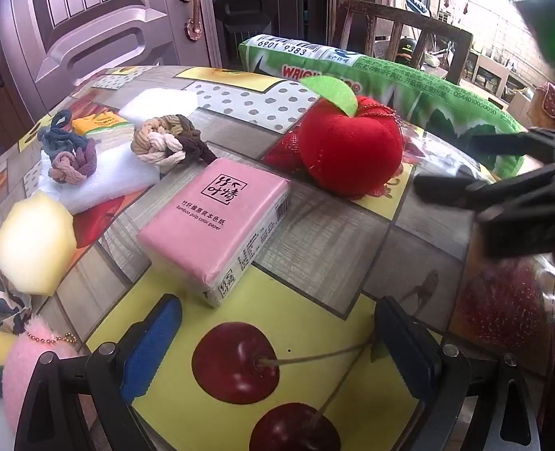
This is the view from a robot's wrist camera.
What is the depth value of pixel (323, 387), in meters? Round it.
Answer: About 0.09 m.
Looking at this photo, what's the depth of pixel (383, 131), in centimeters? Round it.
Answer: Maybe 13 cm.
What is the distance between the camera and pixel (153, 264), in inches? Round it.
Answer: It's 5 in away.
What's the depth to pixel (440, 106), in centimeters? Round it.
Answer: Approximately 30 cm.
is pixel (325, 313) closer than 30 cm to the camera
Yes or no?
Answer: Yes.
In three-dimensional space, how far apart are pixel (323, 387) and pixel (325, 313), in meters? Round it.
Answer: 0.04 m or so.
